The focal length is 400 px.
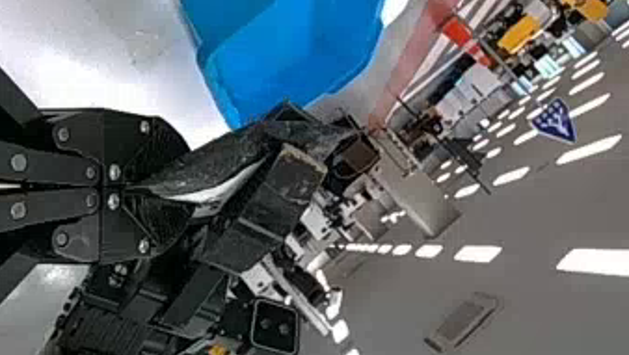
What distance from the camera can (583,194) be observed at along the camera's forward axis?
4.593 m

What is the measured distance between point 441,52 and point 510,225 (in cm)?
278.6

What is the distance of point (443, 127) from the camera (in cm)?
934.2

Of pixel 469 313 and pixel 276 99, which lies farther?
pixel 469 313

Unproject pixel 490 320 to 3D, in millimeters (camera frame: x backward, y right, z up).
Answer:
(-3898, 1735, -1417)

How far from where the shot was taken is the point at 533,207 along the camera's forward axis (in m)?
5.342

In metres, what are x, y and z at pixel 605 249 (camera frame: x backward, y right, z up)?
(-3.402, 2.519, -0.629)

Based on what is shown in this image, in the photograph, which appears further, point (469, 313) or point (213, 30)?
point (469, 313)

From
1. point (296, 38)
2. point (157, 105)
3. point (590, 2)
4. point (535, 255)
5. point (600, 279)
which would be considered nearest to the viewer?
point (157, 105)

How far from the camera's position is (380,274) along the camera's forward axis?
7.638 m

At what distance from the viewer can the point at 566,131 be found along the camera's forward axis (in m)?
4.313

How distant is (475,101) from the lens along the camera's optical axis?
8.869 meters

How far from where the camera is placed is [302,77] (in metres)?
0.611

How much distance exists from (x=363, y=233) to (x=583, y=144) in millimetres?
4998

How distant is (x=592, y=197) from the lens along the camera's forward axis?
434.6 cm

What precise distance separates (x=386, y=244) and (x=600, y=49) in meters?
6.588

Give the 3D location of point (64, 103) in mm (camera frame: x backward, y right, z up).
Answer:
(-347, -214, 64)

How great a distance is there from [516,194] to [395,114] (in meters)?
2.841

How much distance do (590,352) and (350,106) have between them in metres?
3.426

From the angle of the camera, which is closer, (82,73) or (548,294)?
(82,73)

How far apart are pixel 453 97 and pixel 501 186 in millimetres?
2912

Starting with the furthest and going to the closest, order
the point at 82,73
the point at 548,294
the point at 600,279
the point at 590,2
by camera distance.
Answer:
the point at 590,2
the point at 548,294
the point at 600,279
the point at 82,73

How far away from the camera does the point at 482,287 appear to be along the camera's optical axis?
460.6 centimetres
